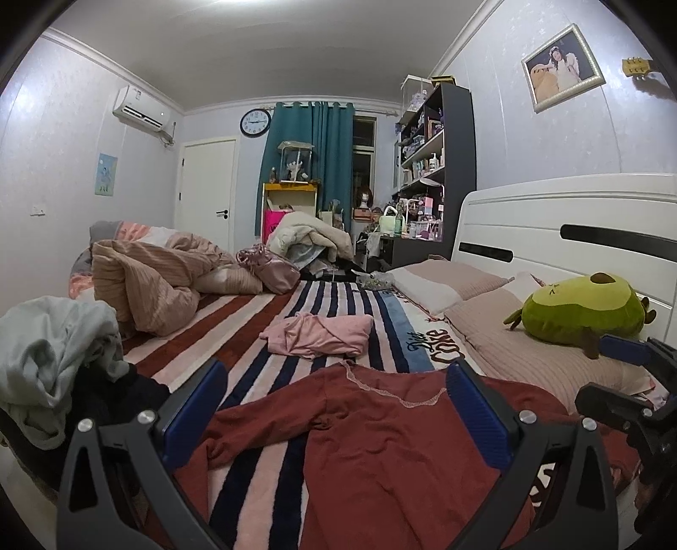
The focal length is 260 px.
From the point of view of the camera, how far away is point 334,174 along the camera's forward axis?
2848mm

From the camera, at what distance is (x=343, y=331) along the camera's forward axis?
676 mm

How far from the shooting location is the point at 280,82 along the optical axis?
227.8 centimetres

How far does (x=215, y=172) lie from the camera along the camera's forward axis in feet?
9.404

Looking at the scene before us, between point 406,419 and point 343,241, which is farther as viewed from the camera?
point 343,241

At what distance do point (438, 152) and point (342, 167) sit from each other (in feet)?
4.491

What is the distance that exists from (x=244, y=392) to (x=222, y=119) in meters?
3.560

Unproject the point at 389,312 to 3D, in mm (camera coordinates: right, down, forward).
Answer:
(209, 103, 1014)

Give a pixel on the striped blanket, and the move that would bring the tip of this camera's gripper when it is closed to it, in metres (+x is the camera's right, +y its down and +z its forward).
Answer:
(254, 334), offset (-0.240, 0.106, 0.593)

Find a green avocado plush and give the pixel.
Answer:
(584, 309)

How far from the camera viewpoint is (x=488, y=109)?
46.97 inches

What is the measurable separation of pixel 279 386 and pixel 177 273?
1.802 ft

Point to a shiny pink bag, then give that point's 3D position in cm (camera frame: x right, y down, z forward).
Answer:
[269, 267], at (-29.5, -8.4, 110.7)

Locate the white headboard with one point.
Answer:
(571, 224)

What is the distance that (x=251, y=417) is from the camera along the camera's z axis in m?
0.363

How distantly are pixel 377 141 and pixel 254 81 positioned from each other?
1.711 meters

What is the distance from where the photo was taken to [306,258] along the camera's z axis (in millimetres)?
1950

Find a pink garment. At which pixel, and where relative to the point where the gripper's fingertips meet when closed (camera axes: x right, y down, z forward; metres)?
(320,334), offset (-0.043, 0.089, 0.530)

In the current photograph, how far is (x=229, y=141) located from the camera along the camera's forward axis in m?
2.779

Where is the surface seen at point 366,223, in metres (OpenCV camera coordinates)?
(0.358, -0.761, 3.076)

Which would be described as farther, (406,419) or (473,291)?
(473,291)

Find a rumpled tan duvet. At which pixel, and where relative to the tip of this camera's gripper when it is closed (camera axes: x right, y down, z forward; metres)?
(161,279), offset (-0.518, -0.054, 0.511)
